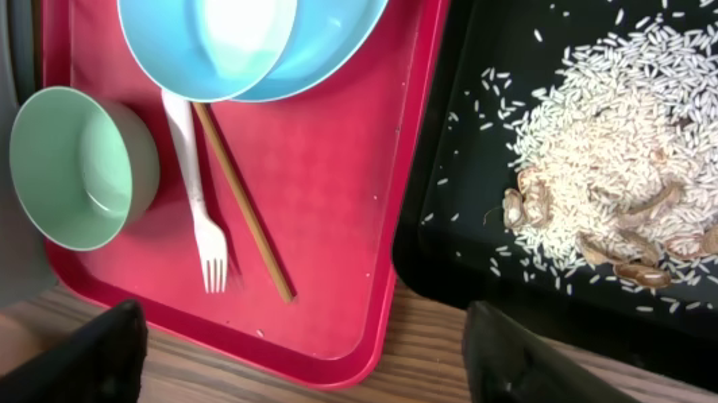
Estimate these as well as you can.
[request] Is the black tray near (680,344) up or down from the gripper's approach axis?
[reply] Go down.
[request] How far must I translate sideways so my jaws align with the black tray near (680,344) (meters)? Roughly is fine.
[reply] Something like 0.20 m right.
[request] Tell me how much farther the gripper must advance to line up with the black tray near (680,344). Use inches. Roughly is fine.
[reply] About 4 in, forward only.
